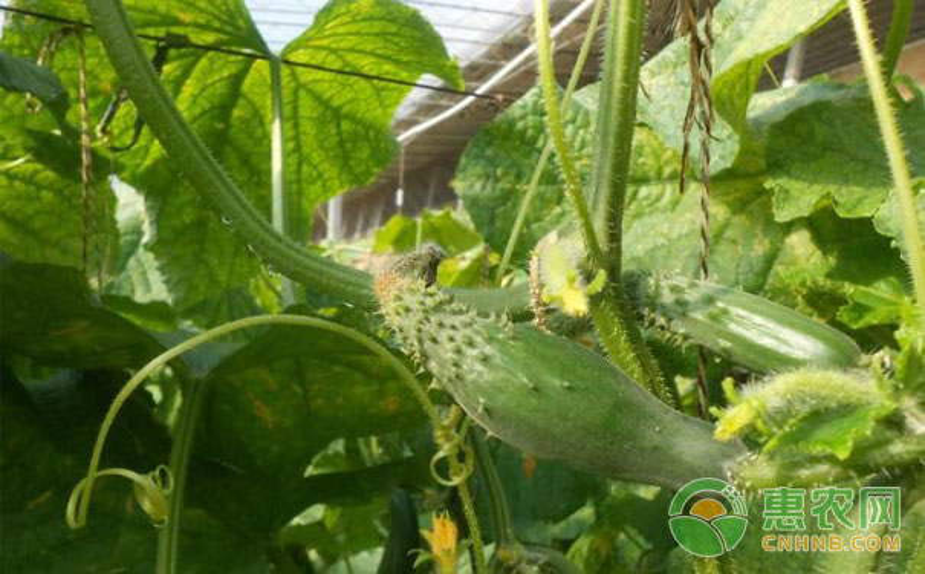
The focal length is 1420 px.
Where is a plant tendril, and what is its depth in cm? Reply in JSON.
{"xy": [142, 490], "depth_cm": 50.7}
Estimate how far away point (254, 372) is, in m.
0.58
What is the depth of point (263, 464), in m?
0.61
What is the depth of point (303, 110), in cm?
73.0
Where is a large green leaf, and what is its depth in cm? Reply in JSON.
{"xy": [645, 199], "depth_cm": 62.7}
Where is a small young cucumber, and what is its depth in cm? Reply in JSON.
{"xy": [551, 394], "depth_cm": 40.5}
